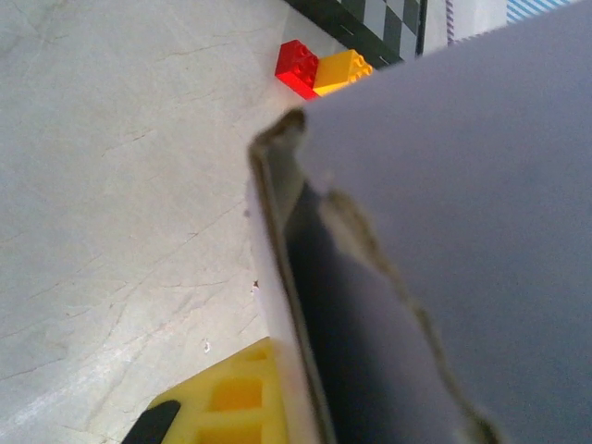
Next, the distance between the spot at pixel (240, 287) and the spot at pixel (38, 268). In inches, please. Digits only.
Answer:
5.9
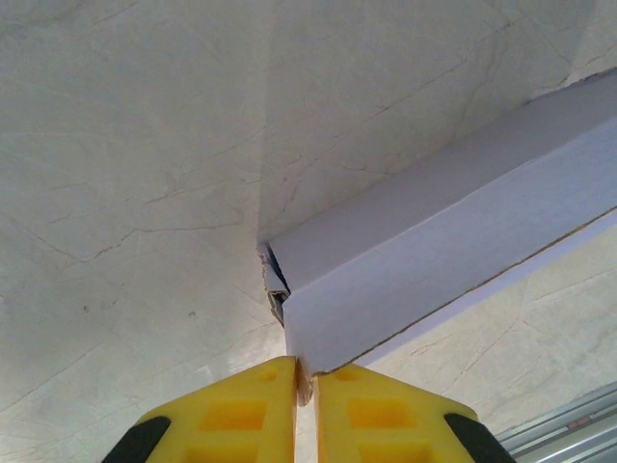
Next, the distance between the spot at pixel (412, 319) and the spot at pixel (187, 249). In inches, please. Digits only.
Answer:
6.5
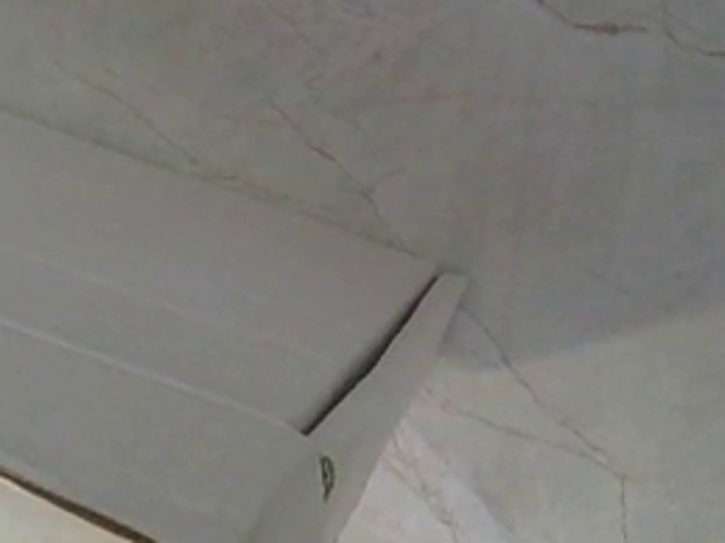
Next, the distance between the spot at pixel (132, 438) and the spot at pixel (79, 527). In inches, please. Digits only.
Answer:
0.5
